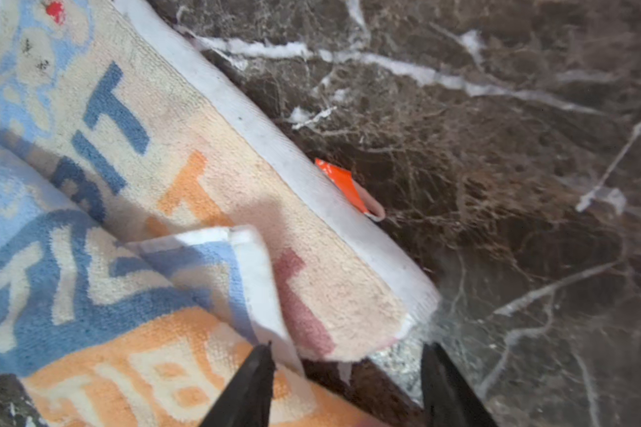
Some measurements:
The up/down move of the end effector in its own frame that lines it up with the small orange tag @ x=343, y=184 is 25 millimeters up.
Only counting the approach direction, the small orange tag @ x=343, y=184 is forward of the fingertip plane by 53 millimeters.
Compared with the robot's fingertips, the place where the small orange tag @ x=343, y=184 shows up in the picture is higher.
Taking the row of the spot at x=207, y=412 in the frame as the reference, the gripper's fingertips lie above it.
